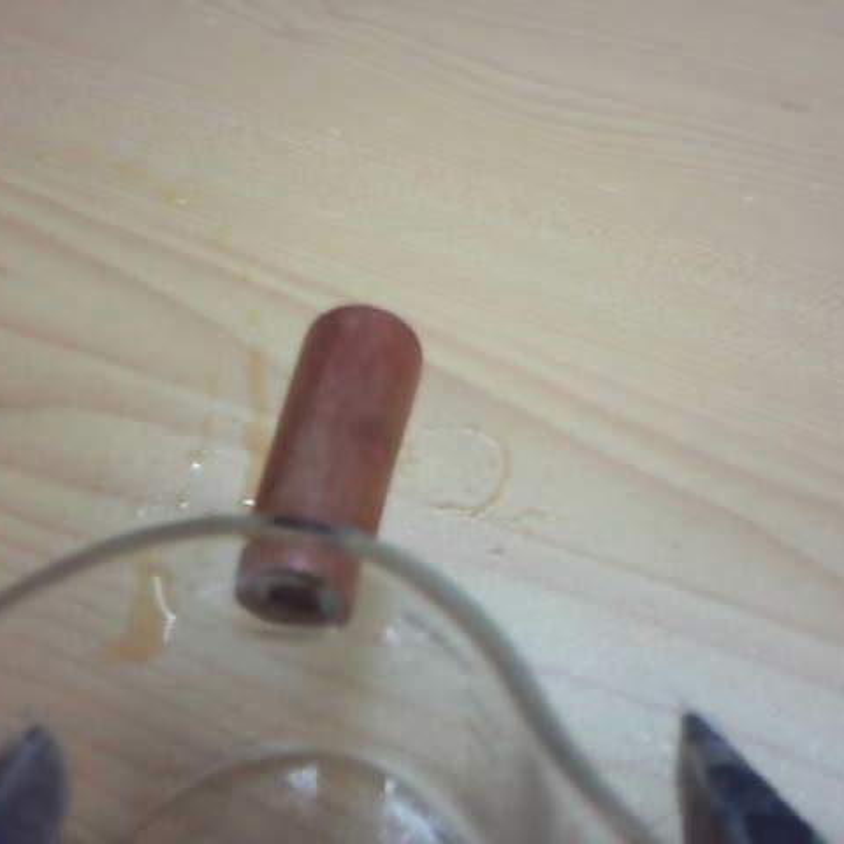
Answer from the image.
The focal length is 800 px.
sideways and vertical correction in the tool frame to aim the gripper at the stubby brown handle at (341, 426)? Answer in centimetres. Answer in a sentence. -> The sideways and vertical offset from the gripper's axis to the stubby brown handle at (341, 426) is 0.4 centimetres left and 2.6 centimetres up.
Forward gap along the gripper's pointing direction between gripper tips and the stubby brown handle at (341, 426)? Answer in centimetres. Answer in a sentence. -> Depth-wise, along the approach, the stubby brown handle at (341, 426) lies in front of the fingers by 2.7 centimetres.
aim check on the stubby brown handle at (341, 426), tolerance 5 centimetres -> yes
